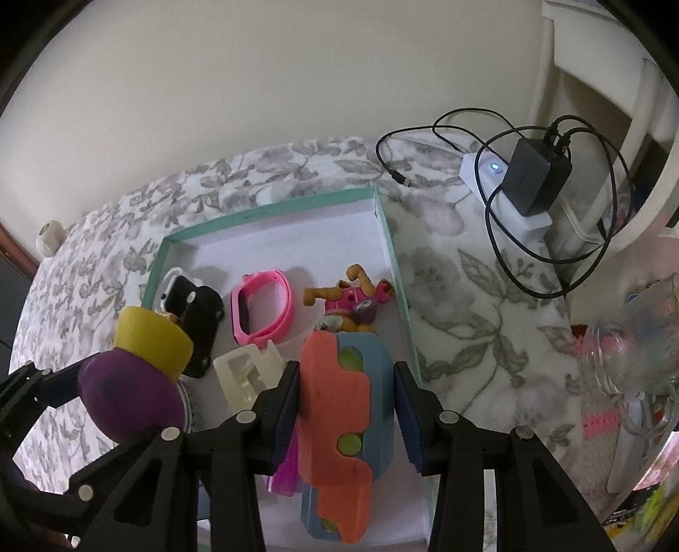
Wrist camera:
**Is the orange-and-blue block at pixel (342, 404) nearer the camera than point (539, 410) is?**
yes

**Tell me the distance from the camera to point (321, 201).**
Looks like 0.224 metres.

**In terms of distance from the camera, does point (244, 500) exceed point (527, 291)?**
no

